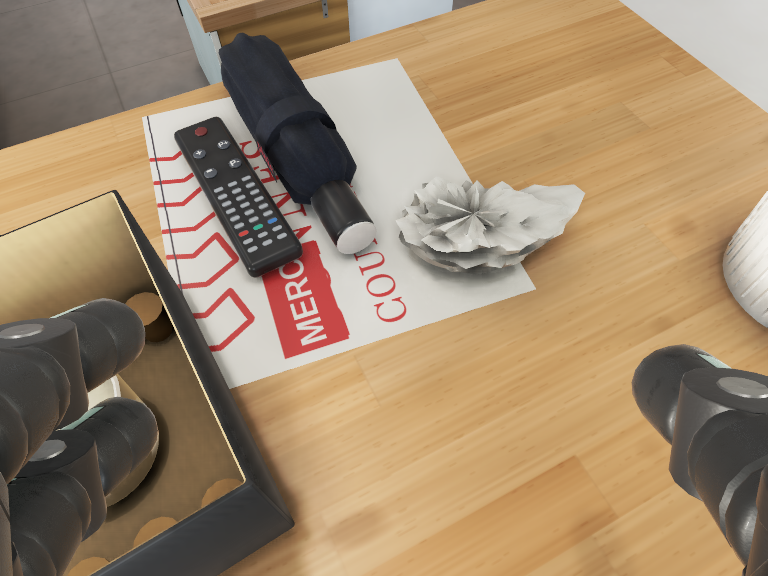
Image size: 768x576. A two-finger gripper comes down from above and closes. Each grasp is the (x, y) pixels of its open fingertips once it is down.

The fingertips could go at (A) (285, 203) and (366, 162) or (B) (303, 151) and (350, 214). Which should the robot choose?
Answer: A

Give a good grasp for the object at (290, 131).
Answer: [[281, 201], [368, 161]]

